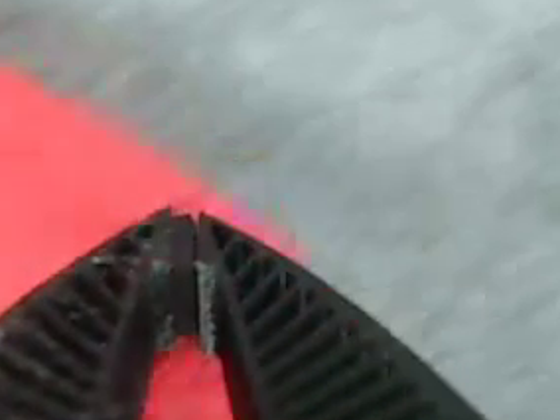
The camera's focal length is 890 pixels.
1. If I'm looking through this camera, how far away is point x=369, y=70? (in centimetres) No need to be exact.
roughly 18 centimetres
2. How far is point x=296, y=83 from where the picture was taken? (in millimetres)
roughly 175 millimetres
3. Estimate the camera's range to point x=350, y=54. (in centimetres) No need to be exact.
roughly 18 centimetres
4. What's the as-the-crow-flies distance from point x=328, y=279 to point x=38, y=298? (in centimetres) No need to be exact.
roughly 9 centimetres
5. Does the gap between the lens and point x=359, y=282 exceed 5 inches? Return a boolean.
true
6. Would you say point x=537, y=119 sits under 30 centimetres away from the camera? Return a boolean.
true
